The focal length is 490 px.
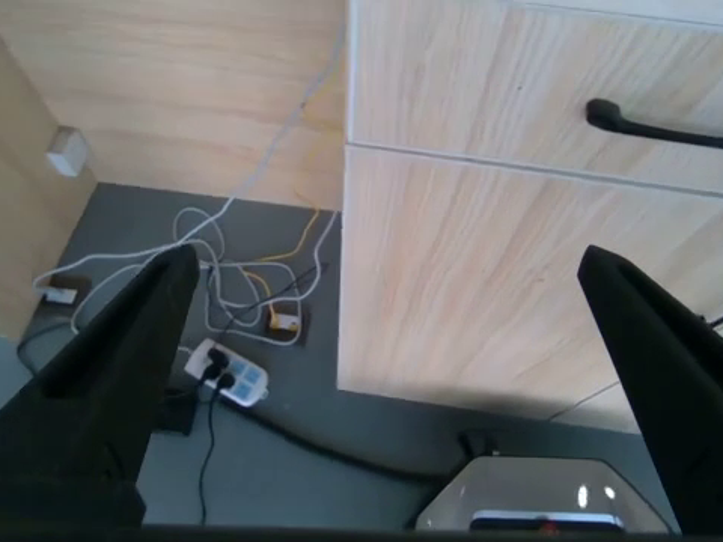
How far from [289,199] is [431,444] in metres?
0.64

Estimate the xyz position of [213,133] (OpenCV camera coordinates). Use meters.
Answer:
(-0.305, -0.286, 1.042)

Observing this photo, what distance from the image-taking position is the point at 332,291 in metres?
1.15

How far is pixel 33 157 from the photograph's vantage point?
102.5 centimetres

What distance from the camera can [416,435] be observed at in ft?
3.36

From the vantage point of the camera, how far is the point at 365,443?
3.321 feet

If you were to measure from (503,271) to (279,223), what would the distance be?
2.504ft

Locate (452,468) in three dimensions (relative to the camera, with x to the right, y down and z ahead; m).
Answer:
(0.183, 0.392, 0.992)

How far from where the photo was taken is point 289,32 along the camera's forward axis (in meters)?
0.82

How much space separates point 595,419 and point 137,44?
1098mm

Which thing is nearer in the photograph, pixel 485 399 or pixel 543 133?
pixel 543 133

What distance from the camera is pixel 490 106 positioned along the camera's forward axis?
13.38 inches

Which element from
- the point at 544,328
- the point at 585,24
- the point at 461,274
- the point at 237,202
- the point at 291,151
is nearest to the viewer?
the point at 585,24

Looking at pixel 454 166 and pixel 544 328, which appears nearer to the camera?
pixel 454 166

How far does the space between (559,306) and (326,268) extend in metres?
0.66

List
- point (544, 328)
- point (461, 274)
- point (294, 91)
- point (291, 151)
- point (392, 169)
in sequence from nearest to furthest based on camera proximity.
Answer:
point (392, 169), point (461, 274), point (544, 328), point (294, 91), point (291, 151)

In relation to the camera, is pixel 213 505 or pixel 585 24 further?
pixel 213 505

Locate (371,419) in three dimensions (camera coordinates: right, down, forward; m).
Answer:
(0.023, 0.305, 1.033)

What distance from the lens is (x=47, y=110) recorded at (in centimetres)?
104.6

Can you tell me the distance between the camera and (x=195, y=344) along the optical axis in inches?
42.21

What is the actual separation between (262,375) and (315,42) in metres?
0.64

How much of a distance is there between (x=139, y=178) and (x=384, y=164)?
0.98m

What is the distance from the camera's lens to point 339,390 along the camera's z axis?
105.4 centimetres
